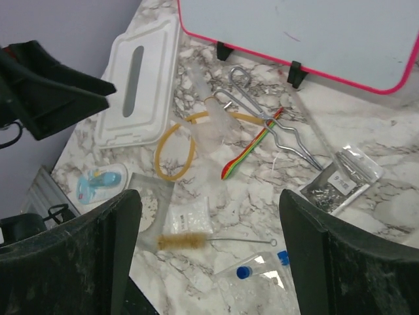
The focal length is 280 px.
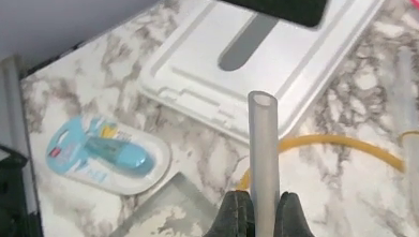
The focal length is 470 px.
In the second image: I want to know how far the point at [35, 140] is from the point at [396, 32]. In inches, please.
16.9 inches

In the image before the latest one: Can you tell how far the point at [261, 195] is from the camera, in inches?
16.2 inches

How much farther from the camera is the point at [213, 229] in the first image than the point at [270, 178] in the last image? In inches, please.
12.5 inches

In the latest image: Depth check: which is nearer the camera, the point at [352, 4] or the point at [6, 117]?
The point at [352, 4]

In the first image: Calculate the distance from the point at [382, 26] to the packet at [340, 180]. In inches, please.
7.0 inches

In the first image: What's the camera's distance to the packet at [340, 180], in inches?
13.9 inches

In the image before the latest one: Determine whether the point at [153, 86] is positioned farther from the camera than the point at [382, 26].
Yes

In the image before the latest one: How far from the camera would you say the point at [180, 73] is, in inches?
22.5 inches

